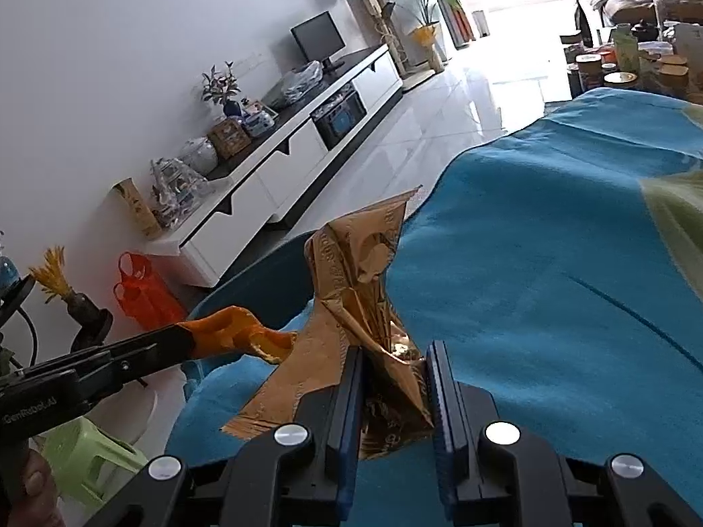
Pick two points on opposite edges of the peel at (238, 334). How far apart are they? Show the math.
Actual size: about 2.3 cm
Edges: (237, 353), (240, 306)
Size in pixels = sqrt((240 - 237)^2 + (353 - 306)^2) = 47 px
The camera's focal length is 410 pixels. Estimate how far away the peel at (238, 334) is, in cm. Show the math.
Distance = focal length * actual size / size in pixels = 410 * 2.3 / 47 = 20.1 cm
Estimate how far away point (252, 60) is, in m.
2.068
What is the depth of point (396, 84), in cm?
269.3
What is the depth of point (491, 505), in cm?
6.4
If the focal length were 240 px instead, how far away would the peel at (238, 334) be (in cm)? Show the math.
Distance = focal length * actual size / size in pixels = 240 * 2.3 / 47 = 11.7 cm
